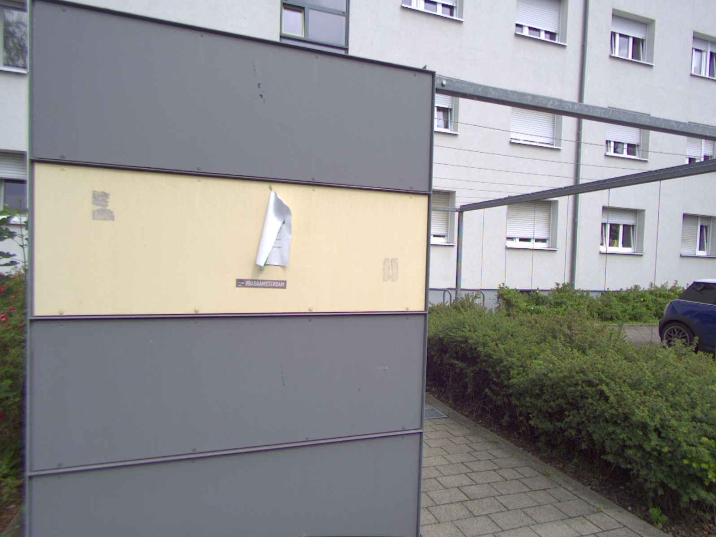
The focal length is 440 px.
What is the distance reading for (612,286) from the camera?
1257 cm

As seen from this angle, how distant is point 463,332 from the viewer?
448 centimetres

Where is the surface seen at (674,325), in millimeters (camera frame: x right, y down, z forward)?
(5719, 991, 8019)

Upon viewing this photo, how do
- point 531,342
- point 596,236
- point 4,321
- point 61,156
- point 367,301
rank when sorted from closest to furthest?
point 61,156, point 367,301, point 4,321, point 531,342, point 596,236

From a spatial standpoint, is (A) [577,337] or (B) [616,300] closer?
(A) [577,337]

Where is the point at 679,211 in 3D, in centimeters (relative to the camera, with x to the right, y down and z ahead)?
(1075, -183, 1485)

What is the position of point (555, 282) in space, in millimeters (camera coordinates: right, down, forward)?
(5359, 372, 12044)

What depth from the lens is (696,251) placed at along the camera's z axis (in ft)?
48.8

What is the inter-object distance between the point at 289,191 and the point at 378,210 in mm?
428

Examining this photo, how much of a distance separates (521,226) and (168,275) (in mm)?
12394

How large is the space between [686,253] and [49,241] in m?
17.8

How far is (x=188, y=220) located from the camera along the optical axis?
1.67 metres

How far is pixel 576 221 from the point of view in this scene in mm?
13080

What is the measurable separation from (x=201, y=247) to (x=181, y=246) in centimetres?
7

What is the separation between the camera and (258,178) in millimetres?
1812

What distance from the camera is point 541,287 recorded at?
42.1 ft

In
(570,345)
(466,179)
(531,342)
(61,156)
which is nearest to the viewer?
(61,156)

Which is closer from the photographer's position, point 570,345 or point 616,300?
point 570,345

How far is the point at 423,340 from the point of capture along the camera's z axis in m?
5.26

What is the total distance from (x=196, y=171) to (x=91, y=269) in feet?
1.73

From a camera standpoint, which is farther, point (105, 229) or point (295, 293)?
point (295, 293)

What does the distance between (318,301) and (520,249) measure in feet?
38.0

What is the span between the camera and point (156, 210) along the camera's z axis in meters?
1.63
